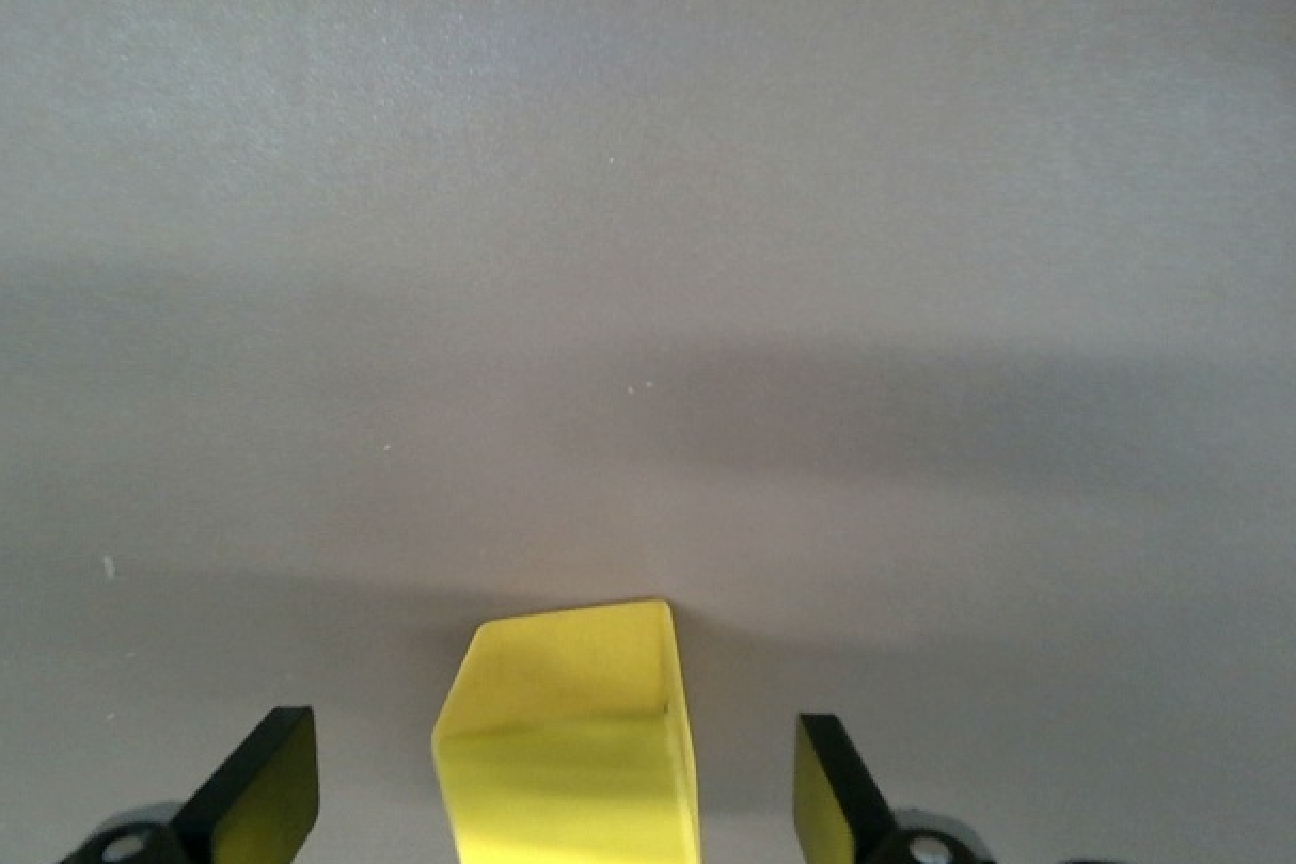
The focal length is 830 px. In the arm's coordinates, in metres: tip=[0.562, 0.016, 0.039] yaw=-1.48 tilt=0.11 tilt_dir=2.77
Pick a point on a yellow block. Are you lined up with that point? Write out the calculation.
Yellow block: at (562, 749)
Where the gripper would land: (563, 734)
Offset right in the picture ≈ 0.000 m
Offset up in the picture ≈ -0.003 m
Picture right, in the arm's axes = (cos(yaw), sin(yaw)) = (cos(-1.48), sin(-1.48)) = (0.091, -0.996)
Picture up, in the arm's axes = (-sin(yaw), cos(yaw)) = (0.996, 0.091)
Move = offset right * picture right + offset up * picture up = 0.000 * (0.091, -0.996) + (-0.003) * (0.996, 0.091) = (-0.003, 0.000) m
New position = tip + move = (0.562, 0.016) + (-0.003, 0.000) = (0.559, 0.016) m
Distance to move = sqrt((-0.003)^2 + 0.000^2) = 0.003 m
Lined up (within 0.02 m)? 0.003 < 0.02, so yes
